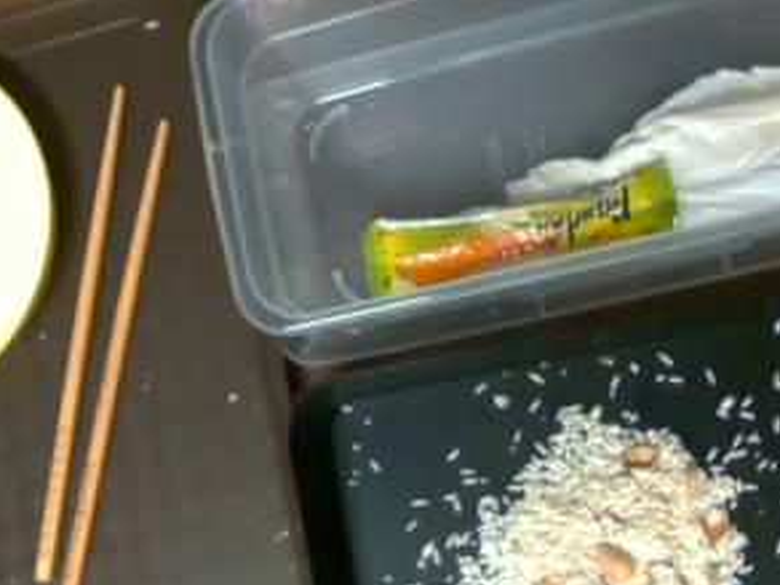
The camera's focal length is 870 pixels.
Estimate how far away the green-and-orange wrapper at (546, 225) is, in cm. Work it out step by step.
Real span ~ 13.1 cm
Edge pixels: (367, 261), (674, 200)
Apparent span = sqrt((674 - 367)**2 + (261 - 200)**2) = 313 px
Distance = focal length * real span / apparent span = 870 * 13.1 / 313 = 36.4 cm
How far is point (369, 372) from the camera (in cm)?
39.1
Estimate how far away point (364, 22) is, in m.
0.359
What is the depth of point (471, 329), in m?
0.390
